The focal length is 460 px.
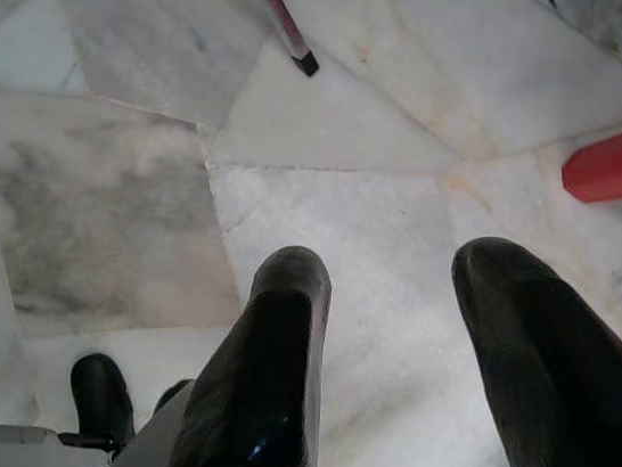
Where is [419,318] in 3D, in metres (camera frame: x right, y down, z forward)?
(0.156, 0.122, 0.657)

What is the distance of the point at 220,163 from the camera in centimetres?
66.6

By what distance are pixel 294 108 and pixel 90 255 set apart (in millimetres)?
358

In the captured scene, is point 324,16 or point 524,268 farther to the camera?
point 324,16

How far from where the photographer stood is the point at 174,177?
66.4 centimetres

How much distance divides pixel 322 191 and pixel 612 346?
1.998ft

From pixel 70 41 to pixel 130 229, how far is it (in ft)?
0.943

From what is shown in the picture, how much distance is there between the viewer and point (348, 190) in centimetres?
66.6

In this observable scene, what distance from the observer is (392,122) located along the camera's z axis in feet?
2.209

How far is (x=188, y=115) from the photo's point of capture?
26.35 inches

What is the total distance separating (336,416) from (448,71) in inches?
20.72

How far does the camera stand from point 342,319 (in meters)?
0.656

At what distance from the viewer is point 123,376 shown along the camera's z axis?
648 mm

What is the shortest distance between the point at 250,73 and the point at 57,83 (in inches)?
10.89

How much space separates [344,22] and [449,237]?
351 millimetres

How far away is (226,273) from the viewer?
2.156 ft

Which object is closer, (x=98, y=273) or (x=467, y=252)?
(x=467, y=252)

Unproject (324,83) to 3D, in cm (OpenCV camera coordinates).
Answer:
(1.9, -21.7, 67.5)

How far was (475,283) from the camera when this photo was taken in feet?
0.294

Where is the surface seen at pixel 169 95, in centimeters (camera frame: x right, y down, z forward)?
(-20.4, -19.8, 67.1)

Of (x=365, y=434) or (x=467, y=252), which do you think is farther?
(x=365, y=434)
